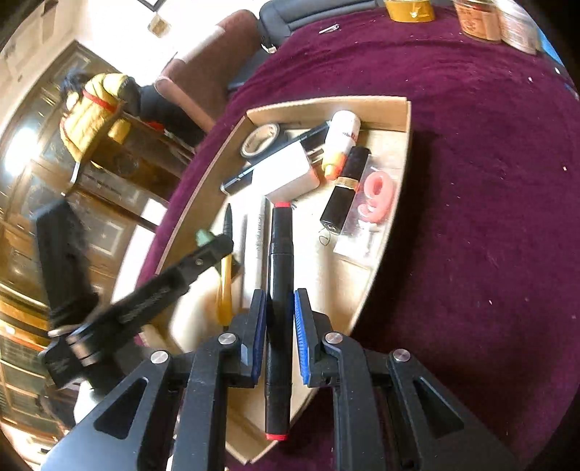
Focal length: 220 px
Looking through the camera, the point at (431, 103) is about 14 centimetres away.
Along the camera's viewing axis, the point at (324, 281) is 14 centimetres out.
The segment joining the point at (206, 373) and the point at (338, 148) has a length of 16 centimetres.
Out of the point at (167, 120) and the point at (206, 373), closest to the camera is the point at (206, 373).
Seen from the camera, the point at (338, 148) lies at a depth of 15 centimetres.
